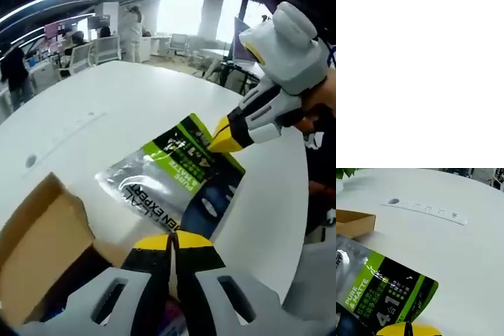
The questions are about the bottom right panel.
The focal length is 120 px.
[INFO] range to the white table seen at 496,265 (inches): 10.0
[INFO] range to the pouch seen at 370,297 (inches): 5.0
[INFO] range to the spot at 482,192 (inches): 21.3
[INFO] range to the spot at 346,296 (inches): 4.9
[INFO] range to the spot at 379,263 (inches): 5.6
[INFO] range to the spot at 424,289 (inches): 5.2
